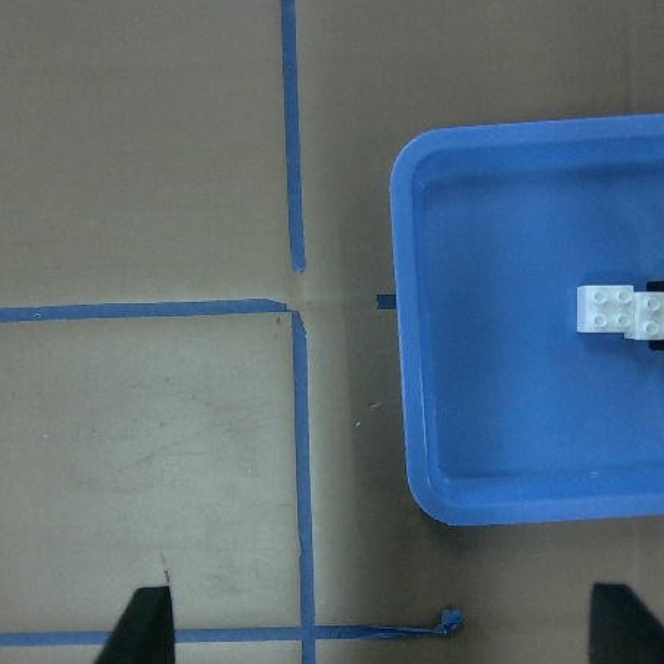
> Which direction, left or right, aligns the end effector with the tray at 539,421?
In the photo, the tray at 539,421 is found to the right of the gripper.
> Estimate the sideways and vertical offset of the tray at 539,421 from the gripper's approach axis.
Aligning the claw with the tray at 539,421 in the end effector's frame takes 13.6 centimeters right and 3.0 centimeters down.
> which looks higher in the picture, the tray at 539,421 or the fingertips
In the picture, the tray at 539,421 appears higher than the fingertips.
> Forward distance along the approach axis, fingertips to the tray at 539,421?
In the gripper's forward direction, the gap from the tips to the tray at 539,421 measures 32.5 centimeters.
